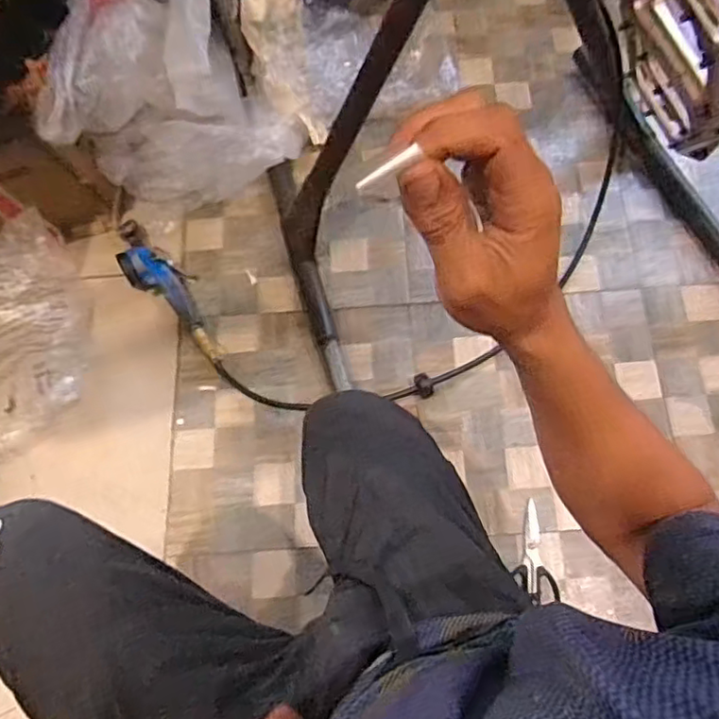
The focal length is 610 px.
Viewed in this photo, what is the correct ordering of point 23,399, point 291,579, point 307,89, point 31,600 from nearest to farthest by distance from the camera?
1. point 31,600
2. point 291,579
3. point 23,399
4. point 307,89

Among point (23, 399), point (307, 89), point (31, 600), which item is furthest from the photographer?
point (307, 89)

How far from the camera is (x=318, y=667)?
0.524 meters

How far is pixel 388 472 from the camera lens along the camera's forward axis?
696 mm

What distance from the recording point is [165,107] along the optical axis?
3.510 feet

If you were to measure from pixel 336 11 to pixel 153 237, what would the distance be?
53.8 cm

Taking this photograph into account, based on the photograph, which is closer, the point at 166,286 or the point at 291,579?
the point at 291,579

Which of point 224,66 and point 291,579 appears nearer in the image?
point 291,579

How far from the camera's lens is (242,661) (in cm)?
54.1

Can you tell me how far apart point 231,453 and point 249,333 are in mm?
213

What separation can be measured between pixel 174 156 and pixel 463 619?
0.913 meters

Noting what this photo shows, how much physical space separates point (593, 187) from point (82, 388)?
38.07 inches

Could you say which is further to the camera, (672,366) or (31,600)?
(672,366)

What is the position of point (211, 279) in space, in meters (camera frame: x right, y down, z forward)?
(-0.257, -0.138, 1.101)

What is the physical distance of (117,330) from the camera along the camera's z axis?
1.101 m

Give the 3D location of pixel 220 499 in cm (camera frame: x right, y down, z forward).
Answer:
(-21.7, 22.1, 97.0)

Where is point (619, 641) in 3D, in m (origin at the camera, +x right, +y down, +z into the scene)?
(0.133, 0.145, 0.298)

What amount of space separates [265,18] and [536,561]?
3.388ft

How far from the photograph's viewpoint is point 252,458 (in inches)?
38.45

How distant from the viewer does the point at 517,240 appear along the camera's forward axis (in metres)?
0.280

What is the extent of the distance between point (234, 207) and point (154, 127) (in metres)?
0.179

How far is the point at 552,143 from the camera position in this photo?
47.30 inches

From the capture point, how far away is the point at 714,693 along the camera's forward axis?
22.7 centimetres
